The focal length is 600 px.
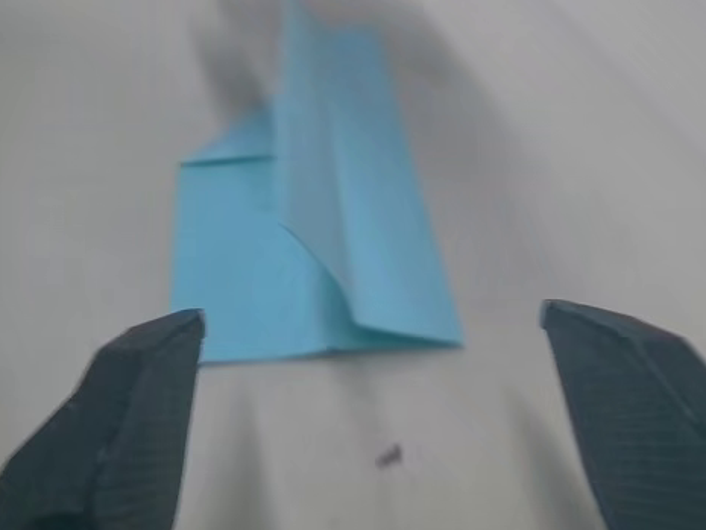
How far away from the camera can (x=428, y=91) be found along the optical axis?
0.686 ft

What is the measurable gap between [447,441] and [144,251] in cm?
9.1

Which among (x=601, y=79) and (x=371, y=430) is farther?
(x=601, y=79)

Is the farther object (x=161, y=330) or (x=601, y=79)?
(x=601, y=79)

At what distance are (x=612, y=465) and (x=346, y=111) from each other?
0.472 ft

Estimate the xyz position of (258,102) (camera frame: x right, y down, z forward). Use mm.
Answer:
(-31, -54, 196)

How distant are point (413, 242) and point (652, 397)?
0.325 ft

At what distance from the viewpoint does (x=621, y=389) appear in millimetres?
77

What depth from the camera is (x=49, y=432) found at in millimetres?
64

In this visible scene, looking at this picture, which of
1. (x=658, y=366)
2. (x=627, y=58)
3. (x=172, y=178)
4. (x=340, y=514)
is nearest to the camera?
(x=658, y=366)

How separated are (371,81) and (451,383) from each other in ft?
0.375

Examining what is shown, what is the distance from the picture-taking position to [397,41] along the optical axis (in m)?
0.224

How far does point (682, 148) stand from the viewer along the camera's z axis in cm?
20.4

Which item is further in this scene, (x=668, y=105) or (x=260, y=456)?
(x=668, y=105)

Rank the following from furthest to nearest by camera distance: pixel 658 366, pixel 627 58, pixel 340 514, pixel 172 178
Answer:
pixel 627 58 → pixel 172 178 → pixel 340 514 → pixel 658 366

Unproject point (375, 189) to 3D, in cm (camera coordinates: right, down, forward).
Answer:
(0.7, -2.2, 17.6)

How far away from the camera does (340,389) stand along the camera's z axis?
140mm

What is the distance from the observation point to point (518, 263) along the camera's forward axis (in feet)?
0.544

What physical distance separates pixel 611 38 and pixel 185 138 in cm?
17.3

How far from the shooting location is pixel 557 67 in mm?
225

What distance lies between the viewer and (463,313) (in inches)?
6.05

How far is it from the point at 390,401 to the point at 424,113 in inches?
4.16

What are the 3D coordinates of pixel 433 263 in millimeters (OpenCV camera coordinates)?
(22, 0, 162)
